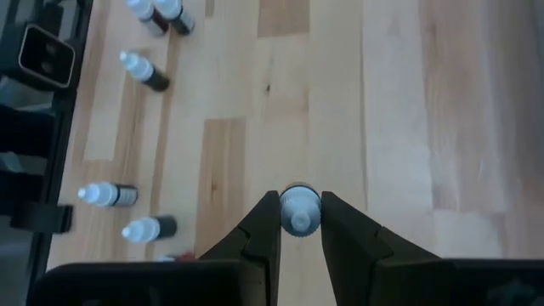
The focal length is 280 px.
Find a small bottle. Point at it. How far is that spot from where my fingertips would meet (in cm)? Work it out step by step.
Where the fingertips would meet: at (299, 202), depth ≈ 10.9 cm
Small bottle: at (138, 66), depth ≈ 22.1 cm
Ahead = object depth - fingertip depth = 22.1 - 10.9 = 11.2 cm
Right of the fingertips ≈ -11.8 cm
Down from the fingertips ≈ -9.0 cm
Straight-line distance = √(ahead² + right² + down²) = √(11.2² + (-11.8)² + (-9.0)²) = 18.6 cm
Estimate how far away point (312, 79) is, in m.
0.23
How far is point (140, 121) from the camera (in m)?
0.25
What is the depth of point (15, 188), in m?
0.27
